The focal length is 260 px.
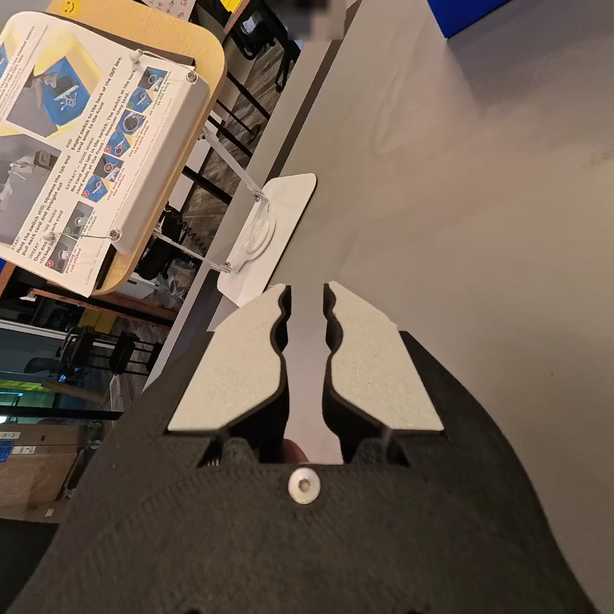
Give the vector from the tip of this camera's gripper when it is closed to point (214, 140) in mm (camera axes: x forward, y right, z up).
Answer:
(193, -121, 206)

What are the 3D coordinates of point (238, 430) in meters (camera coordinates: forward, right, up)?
(0.064, -0.017, -0.031)

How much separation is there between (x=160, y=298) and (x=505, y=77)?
12.385 ft

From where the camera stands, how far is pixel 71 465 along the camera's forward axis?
2793 millimetres

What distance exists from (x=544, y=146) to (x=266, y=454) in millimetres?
312

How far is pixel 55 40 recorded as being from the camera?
0.30 meters

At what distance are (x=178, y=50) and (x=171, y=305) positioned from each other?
2998 millimetres

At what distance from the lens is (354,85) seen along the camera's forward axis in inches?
15.22

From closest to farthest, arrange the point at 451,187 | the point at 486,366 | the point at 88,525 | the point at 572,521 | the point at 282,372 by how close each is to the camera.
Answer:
the point at 88,525, the point at 282,372, the point at 572,521, the point at 486,366, the point at 451,187

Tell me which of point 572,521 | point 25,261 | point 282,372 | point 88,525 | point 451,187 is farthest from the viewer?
point 25,261

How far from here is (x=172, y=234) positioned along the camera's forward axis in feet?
5.94

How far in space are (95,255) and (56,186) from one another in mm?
99

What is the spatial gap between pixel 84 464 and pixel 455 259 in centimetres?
440.9

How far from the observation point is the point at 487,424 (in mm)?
64

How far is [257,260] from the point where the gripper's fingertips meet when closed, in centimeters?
28.0

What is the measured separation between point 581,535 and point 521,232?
163 mm

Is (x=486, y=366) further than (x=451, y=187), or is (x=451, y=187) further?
(x=451, y=187)

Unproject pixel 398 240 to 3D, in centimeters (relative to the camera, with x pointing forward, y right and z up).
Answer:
(23.7, 8.4, 6.2)

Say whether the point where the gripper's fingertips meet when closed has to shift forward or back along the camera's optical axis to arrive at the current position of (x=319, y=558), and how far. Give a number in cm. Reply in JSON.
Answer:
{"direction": "back", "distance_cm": 10.2}

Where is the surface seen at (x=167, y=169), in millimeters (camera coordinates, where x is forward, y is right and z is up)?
(287, -156, 153)

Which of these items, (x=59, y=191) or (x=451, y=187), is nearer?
(x=451, y=187)

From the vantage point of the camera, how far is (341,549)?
1.63 inches

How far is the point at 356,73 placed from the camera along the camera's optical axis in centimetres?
39.4

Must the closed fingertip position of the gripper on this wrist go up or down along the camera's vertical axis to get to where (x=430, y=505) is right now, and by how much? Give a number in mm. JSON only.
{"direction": "down", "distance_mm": 46}

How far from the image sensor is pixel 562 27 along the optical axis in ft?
0.65

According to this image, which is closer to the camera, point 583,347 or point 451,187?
point 583,347

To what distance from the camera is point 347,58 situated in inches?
17.05
